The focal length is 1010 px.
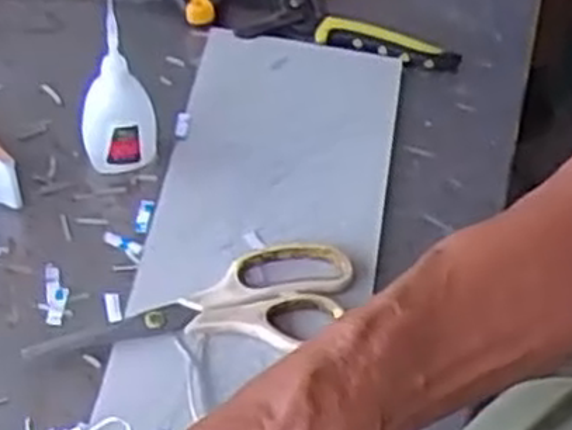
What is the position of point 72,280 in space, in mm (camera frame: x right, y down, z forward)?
(-124, 38, 583)

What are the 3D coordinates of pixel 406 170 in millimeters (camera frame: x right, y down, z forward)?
(79, -28, 667)

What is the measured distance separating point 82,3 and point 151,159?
6.35 inches

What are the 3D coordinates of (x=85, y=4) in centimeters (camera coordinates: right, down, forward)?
(-14.5, -15.1, 73.9)

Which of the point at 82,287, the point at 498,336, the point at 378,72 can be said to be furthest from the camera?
the point at 378,72

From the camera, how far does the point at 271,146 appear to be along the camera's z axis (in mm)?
664

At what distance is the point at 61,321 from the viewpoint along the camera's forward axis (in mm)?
567

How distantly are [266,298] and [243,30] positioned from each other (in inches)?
9.27

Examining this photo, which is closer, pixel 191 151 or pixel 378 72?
pixel 191 151

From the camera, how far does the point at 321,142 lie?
675 millimetres

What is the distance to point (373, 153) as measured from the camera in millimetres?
671

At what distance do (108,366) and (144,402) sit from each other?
3.0 centimetres

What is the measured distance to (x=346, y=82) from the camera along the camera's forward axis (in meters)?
0.716

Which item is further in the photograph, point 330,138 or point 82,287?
point 330,138

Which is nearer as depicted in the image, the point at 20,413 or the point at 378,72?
the point at 20,413

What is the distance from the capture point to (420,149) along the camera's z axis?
0.681 meters

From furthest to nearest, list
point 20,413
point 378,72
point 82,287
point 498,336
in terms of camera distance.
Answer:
point 378,72
point 82,287
point 20,413
point 498,336

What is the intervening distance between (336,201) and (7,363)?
22.4 centimetres

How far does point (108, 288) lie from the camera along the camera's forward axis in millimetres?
584

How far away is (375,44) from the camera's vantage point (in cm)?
73.3

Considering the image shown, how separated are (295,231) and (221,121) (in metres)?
0.104

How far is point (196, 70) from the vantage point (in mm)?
709

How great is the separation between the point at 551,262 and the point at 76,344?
295mm
